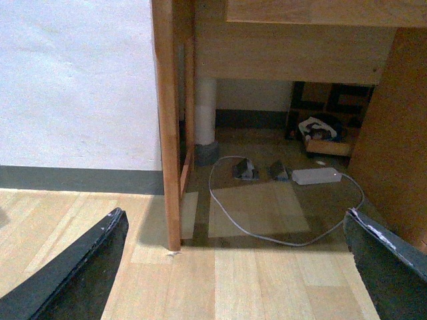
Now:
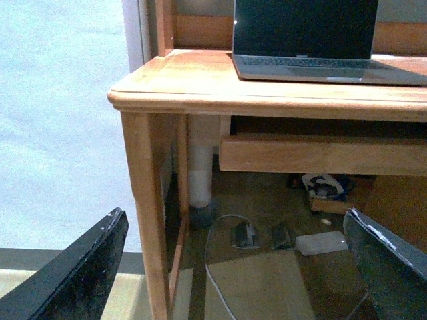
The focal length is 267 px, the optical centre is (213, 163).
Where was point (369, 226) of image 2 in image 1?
on the gripper
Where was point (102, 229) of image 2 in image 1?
on the gripper
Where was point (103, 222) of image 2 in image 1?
on the gripper
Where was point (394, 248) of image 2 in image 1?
on the gripper
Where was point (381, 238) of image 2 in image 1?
on the gripper
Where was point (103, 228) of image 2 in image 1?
on the gripper
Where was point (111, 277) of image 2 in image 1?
on the gripper
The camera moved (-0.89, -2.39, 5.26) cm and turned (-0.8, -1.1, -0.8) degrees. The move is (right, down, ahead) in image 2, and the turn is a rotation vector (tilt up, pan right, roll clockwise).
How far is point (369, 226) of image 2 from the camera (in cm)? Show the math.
Match in image 1: it moves with the camera, so can't triangulate
Estimated depth ≈ 8.7 cm
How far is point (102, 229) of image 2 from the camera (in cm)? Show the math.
Match in image 1: it moves with the camera, so can't triangulate
Estimated depth ≈ 8.5 cm
